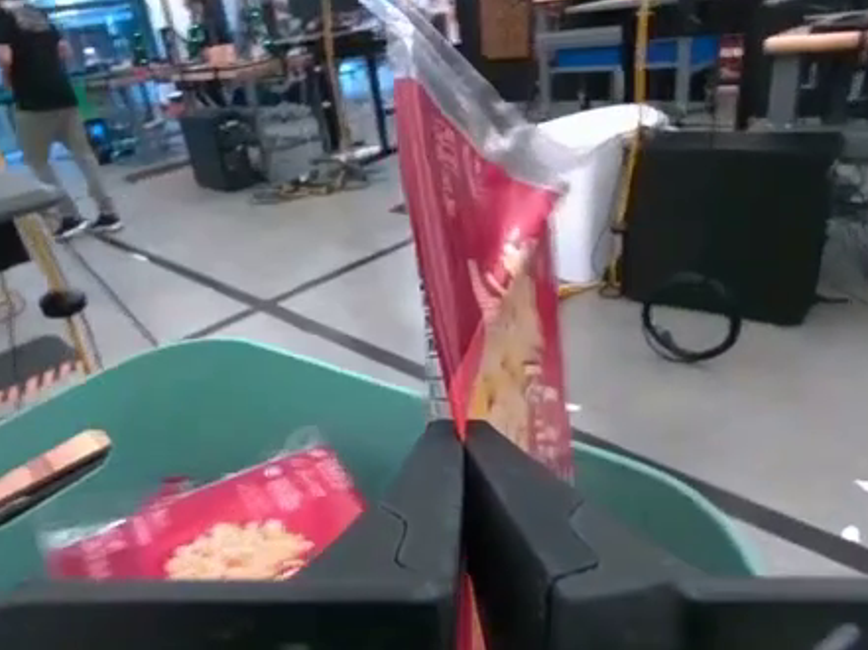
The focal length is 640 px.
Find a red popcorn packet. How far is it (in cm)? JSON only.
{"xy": [241, 528], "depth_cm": 17.9}
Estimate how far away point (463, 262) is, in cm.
10.6
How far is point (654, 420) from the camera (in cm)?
164.2
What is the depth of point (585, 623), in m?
0.053
